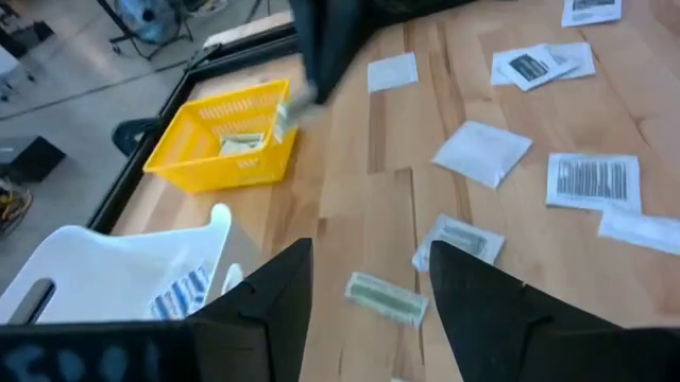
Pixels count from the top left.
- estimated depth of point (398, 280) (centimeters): 25.2
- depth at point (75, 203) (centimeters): 217.2
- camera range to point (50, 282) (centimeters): 28.9
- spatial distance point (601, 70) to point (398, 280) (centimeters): 27.1
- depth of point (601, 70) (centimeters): 31.2
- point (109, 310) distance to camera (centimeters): 31.6
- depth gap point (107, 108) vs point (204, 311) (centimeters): 284.6
